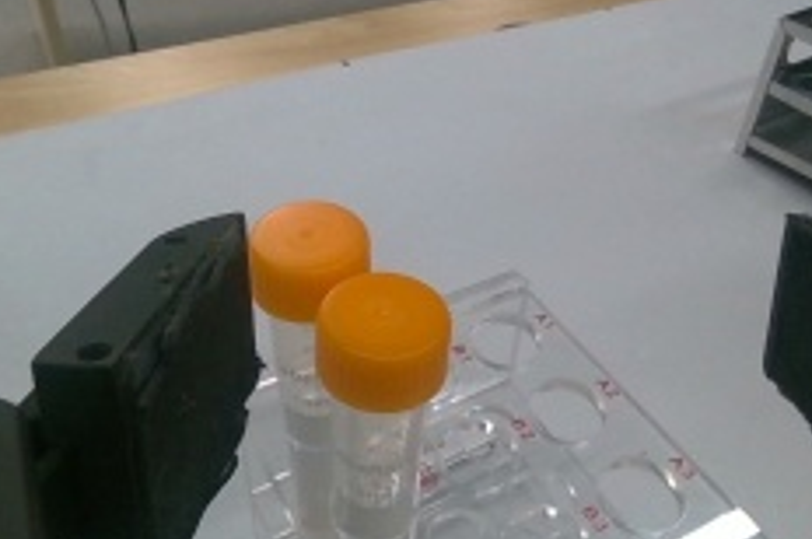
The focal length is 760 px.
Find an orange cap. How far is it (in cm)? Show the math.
Position in the image: (386, 323)
Opposite edges: (383, 274), (383, 411)
Size in the image = 411 - 274 = 137 px
Actual size ~ 2.2 cm
Depth = focal length * actual size / size in the image = 760 * 2.2 / 137 = 12.2 cm
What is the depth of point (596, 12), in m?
0.52
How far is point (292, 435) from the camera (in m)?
0.15
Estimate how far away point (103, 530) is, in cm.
7.0
